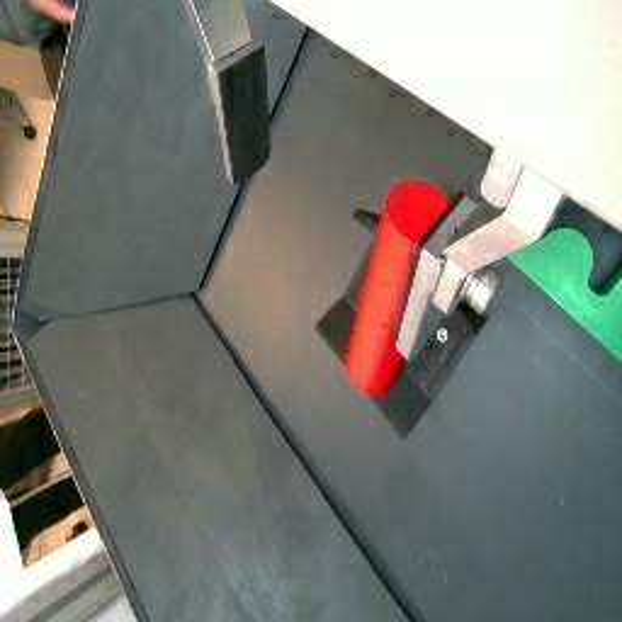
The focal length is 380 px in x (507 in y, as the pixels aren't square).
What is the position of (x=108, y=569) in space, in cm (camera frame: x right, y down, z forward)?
(-23.4, 23.3, 44.9)

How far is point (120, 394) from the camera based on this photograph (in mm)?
478

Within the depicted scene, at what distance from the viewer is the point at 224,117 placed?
0.140m

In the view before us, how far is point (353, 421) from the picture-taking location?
41.4 centimetres

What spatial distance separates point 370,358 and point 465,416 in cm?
10.8

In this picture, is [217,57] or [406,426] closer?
[217,57]

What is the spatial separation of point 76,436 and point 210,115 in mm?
331

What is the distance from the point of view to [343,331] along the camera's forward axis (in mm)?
386

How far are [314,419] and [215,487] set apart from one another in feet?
0.421

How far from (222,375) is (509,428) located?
0.324 m

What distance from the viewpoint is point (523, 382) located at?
0.325 m

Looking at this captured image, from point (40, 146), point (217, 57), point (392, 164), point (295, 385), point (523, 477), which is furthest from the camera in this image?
point (40, 146)

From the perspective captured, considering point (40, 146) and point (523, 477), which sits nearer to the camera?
point (523, 477)

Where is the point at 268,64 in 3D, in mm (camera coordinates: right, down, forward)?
(-39, -203, 415)

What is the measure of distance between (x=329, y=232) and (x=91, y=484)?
1.153ft

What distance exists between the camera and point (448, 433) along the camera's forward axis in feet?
1.186

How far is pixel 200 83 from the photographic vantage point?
1.369 ft

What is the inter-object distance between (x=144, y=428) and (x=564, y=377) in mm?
442

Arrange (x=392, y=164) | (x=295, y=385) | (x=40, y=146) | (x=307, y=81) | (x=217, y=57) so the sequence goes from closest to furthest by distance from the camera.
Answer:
(x=217, y=57) → (x=392, y=164) → (x=307, y=81) → (x=295, y=385) → (x=40, y=146)

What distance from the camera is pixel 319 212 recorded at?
0.419 m

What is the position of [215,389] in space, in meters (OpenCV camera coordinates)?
(-0.112, 0.075, 0.478)

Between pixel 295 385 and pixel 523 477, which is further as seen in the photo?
pixel 295 385

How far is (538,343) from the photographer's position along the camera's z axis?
1.041ft
